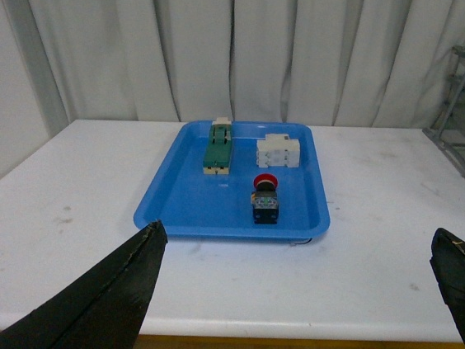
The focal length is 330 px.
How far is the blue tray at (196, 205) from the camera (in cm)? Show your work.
Actual span ≈ 25.9 cm
Opposite edges: (154, 177), (321, 183)
Span in the image = √((321 - 154)² + (183 - 177)²) = 167 px
Distance = focal length × actual span / span in the image = 330 × 25.9 / 167 = 51.2 cm
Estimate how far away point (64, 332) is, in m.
0.060
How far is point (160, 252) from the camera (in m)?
0.098
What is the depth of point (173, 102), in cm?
70.2
